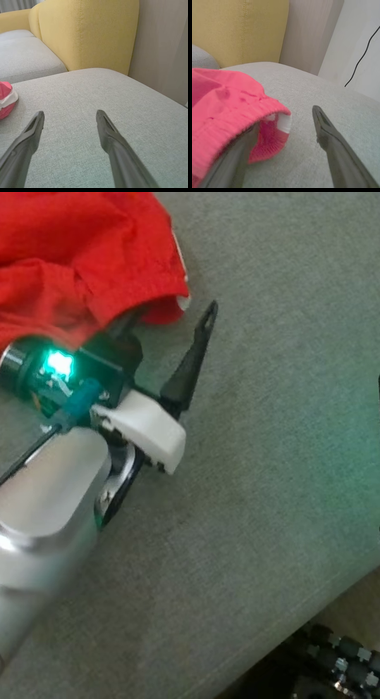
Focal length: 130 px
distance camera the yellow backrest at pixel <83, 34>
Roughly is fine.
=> I'd estimate 54 cm.
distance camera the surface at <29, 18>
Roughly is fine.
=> I'd estimate 207 cm.
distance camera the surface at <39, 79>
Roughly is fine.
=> I'd estimate 40 cm.
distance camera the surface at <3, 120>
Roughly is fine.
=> I'd estimate 21 cm.
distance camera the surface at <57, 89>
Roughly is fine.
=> I'd estimate 33 cm.
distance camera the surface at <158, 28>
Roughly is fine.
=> I'd estimate 58 cm.
